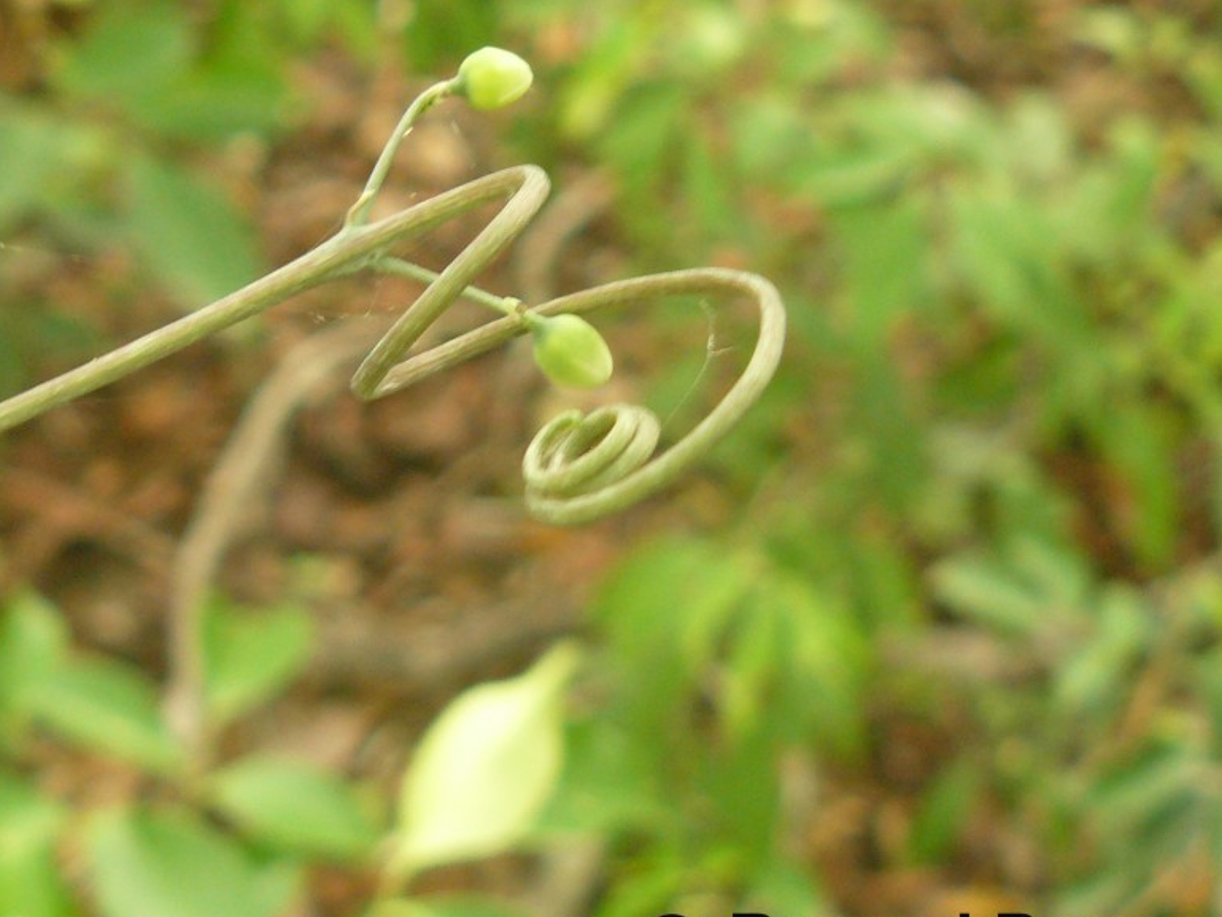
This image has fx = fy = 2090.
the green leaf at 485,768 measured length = 3.5 cm.
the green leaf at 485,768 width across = 1.7 cm.
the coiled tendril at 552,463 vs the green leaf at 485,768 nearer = The coiled tendril.
